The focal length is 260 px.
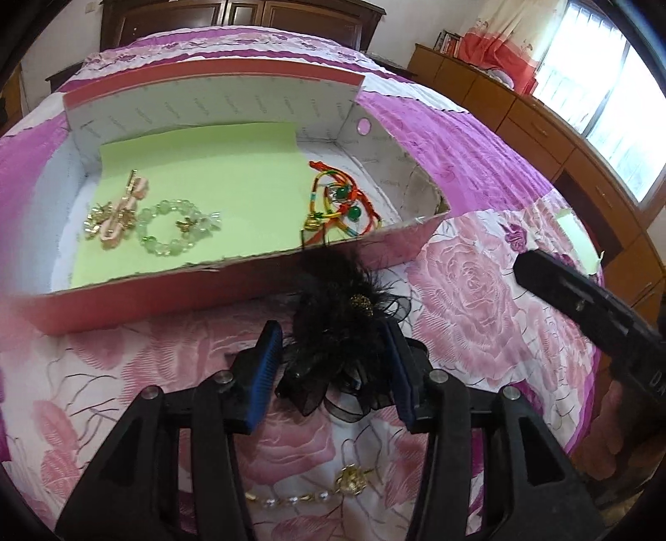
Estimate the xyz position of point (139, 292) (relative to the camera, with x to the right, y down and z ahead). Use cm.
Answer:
(-7.6, 1.0, 8.1)

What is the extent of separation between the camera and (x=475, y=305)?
173 mm

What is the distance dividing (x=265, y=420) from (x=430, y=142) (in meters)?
0.402

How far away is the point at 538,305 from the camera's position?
0.200m

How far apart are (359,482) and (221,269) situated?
0.117m

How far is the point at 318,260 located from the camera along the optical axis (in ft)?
0.374

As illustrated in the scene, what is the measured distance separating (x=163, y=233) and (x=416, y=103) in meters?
0.644

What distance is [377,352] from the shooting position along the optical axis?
0.098m

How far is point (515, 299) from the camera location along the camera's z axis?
0.190 meters

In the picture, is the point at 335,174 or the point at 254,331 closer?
the point at 254,331

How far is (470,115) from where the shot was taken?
0.701m

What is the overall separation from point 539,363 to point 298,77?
0.325 metres

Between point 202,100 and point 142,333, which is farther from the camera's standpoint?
point 202,100

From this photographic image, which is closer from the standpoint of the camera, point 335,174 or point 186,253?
point 186,253

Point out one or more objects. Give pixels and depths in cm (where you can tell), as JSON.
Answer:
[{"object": "green bead bracelet", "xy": [167, 227]}, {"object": "bedspread", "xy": [479, 316], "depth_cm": 16.8}, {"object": "black feather hairpiece", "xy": [341, 321], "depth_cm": 10.5}, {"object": "pearl chain", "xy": [300, 495]}, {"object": "pink box", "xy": [137, 300], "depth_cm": 8.6}]

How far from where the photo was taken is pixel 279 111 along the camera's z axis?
201 millimetres

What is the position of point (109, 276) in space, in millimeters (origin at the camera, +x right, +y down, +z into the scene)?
(-131, 6, 111)

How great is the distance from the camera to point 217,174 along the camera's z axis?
181mm
